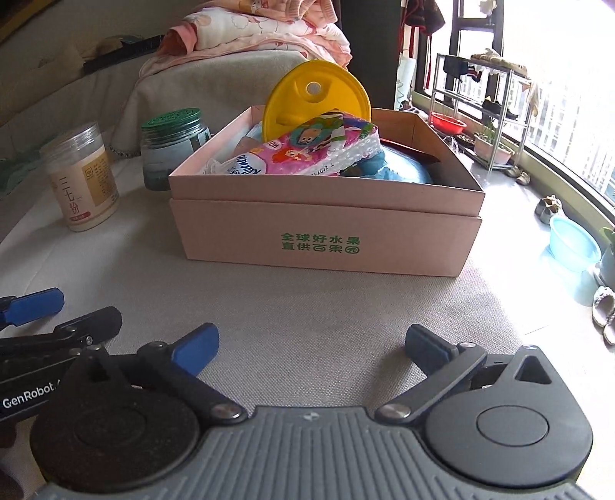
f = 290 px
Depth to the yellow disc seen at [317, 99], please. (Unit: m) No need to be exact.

0.22

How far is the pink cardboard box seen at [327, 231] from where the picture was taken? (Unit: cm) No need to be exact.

17

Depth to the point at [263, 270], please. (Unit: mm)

192

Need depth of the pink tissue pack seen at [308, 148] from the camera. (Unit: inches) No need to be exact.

7

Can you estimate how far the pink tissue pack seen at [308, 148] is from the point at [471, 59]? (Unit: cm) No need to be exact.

222

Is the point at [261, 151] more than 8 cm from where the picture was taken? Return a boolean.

True

